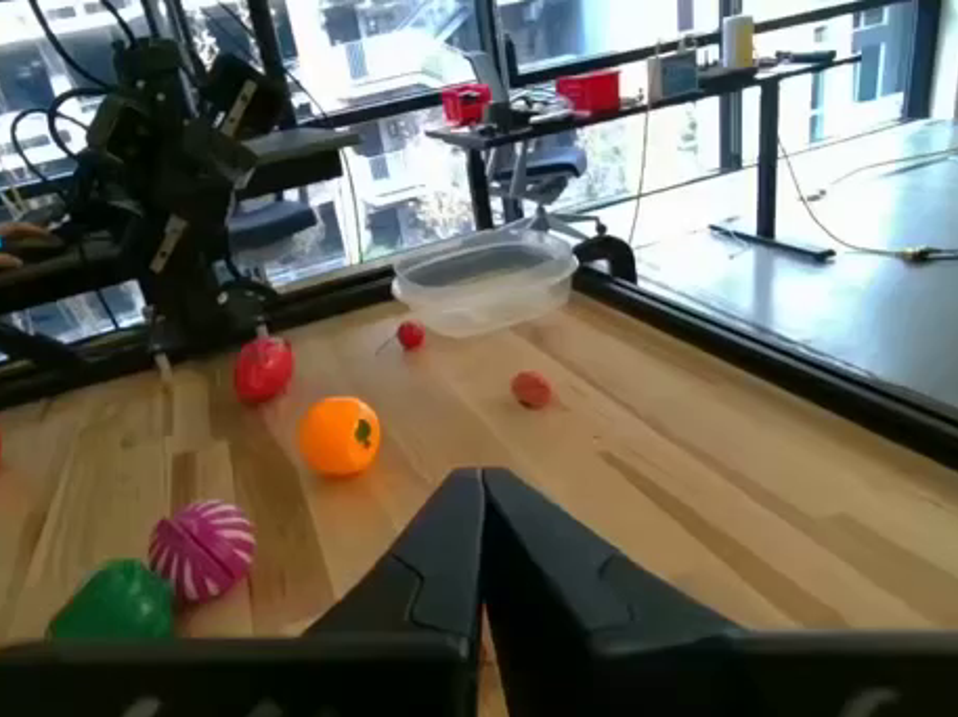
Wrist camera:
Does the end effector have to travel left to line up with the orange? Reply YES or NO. YES
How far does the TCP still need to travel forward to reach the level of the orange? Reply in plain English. The orange is 30.8cm ahead.
